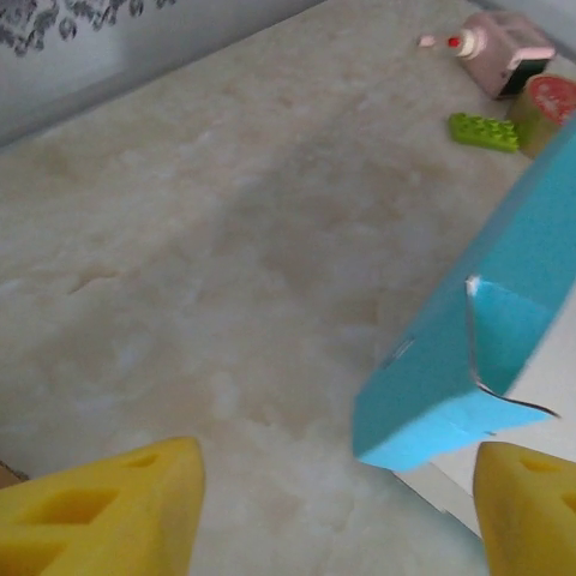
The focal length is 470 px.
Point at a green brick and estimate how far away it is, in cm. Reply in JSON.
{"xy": [472, 131], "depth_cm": 43.6}
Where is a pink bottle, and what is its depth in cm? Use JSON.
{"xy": [502, 48], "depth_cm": 46.0}
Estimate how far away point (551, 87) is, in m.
0.454
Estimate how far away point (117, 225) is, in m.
0.300
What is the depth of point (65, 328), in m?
0.257
